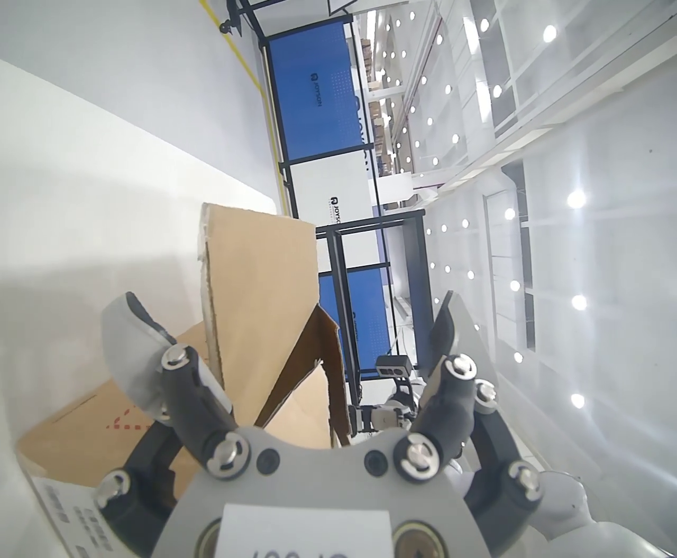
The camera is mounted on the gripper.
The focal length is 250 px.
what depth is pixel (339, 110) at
Its depth is about 9.6 ft.
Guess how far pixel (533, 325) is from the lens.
Approximately 14.4 ft.
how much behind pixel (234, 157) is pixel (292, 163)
Around 3.7 ft, I think.
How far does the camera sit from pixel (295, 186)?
Roughly 10.3 ft.
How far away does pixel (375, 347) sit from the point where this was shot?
It's roughly 10.7 ft from the lens.
